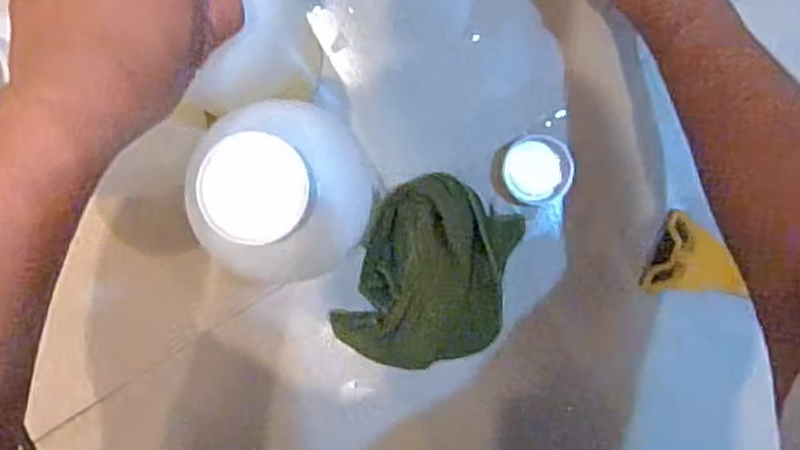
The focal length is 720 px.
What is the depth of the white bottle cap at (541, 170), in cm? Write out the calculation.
Endpoints: (499, 170), (574, 170)
Real size ≈ 5.3 cm
Size in pixels = 574 - 499 = 75 px
Depth = focal length · real size / size in pixels = 720 · 5.3 / 75 = 50.9 cm
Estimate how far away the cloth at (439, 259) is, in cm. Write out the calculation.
Endpoints: (467, 184), (385, 365)
Real size ≈ 14.1 cm
Size in pixels = √((467 - 385)² + (365 - 184)²) = 199 px
Depth = focal length · real size / size in pixels = 720 · 14.1 / 199 = 51.0 cm
